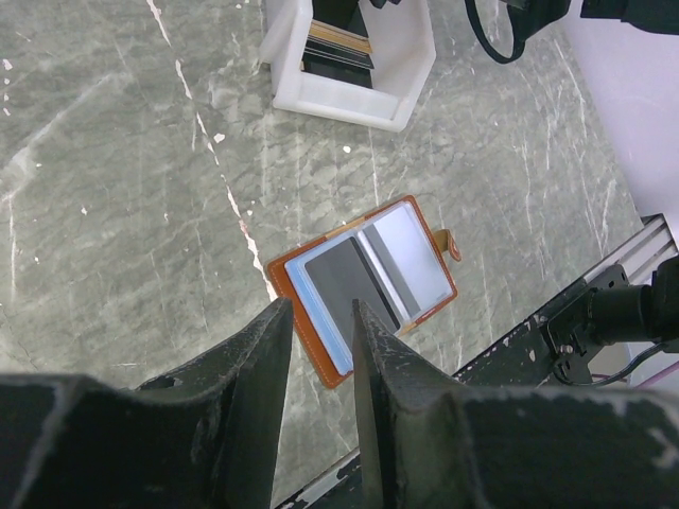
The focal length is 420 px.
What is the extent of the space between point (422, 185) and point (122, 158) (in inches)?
10.25

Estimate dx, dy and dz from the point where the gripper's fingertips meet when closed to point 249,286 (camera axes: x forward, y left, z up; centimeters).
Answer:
(14.8, 6.4, -0.2)

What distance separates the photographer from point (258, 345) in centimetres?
9.7

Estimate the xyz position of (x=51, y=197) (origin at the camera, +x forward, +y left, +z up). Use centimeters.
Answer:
(24.6, 17.1, 3.6)

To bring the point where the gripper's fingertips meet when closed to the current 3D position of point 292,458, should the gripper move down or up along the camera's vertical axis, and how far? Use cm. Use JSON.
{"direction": "down", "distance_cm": 12.2}

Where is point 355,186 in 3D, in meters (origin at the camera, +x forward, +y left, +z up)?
(0.362, -0.015, 0.062)

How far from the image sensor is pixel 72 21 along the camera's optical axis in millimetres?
271

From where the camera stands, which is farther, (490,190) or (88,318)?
(490,190)

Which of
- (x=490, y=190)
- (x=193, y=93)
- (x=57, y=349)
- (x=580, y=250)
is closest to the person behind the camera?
(x=57, y=349)

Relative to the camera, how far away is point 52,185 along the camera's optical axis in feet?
0.811

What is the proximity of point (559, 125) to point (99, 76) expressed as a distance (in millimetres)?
544

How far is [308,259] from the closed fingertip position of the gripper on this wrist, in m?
0.165

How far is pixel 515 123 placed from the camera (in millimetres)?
505

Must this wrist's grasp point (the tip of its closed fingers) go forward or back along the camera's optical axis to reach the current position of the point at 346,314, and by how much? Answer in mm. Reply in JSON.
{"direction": "forward", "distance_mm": 169}

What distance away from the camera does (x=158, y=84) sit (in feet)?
0.956

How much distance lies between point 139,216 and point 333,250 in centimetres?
13.9

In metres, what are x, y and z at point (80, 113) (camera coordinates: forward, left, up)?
(0.262, 0.165, 0.091)

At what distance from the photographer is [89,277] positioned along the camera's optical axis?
248 millimetres

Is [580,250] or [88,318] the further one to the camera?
[580,250]

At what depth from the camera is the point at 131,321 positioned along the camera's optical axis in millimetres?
254

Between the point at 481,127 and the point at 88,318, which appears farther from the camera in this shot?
the point at 481,127

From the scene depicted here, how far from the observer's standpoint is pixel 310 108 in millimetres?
315

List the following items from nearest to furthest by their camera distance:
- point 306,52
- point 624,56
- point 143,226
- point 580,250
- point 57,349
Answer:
point 57,349
point 143,226
point 306,52
point 580,250
point 624,56

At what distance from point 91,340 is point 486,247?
1.181 feet

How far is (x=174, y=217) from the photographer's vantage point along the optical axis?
280 mm

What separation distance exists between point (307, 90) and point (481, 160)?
0.237m

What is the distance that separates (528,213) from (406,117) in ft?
0.720
